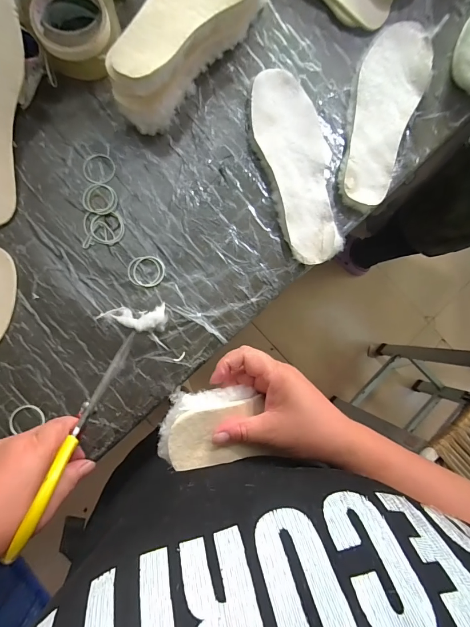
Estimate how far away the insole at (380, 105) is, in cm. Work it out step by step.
Edges: (415, 22), (345, 203)
Real span ≈ 27.4 cm
Span in pixels = √((415 − 345)² + (203 − 22)²) = 194 px
Focal length ≈ 340 px
Distance from the camera = focal length × real span ÷ span in pixels = 340 × 27.4 ÷ 194 = 48.0 cm
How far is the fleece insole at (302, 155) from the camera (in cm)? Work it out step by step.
Edges: (267, 69), (329, 260)
Real span ≈ 27.6 cm
Span in pixels = √((329 − 267)² + (260 − 69)²) = 201 px
Distance from the camera = focal length × real span ÷ span in pixels = 340 × 27.6 ÷ 201 = 46.7 cm
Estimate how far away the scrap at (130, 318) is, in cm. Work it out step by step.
Edges: (97, 319), (166, 313)
Real span ≈ 9.1 cm
Span in pixels = √((166 − 97)² + (319 − 313)²) = 69 px
Distance from the camera = focal length × real span ÷ span in pixels = 340 × 9.1 ÷ 69 = 44.8 cm
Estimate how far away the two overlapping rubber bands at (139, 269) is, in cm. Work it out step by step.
Edges: (127, 272), (165, 272)
Real span ≈ 5.2 cm
Span in pixels = 165 − 127 = 38 px
Distance from the camera = focal length × real span ÷ span in pixels = 340 × 5.2 ÷ 38 = 46.5 cm
